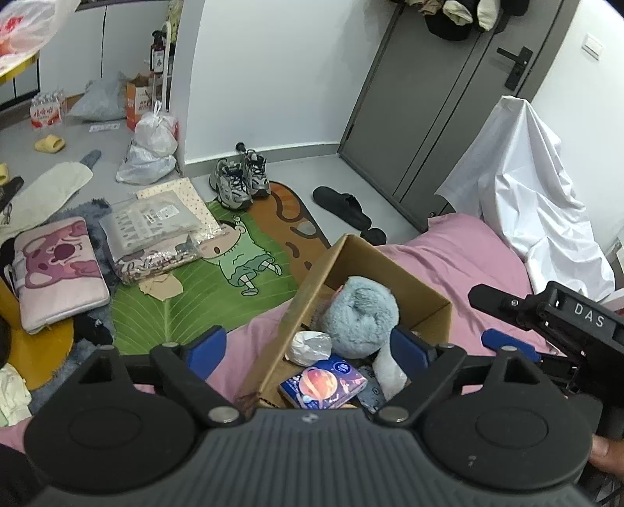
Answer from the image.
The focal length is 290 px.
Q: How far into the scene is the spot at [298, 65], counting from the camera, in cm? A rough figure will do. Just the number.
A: 100
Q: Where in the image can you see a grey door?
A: [429, 98]
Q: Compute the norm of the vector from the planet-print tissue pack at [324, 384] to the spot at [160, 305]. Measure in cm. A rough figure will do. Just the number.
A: 63
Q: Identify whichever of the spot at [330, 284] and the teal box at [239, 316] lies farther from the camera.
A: not visible
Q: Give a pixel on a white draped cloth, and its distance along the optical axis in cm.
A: [527, 195], 61 cm
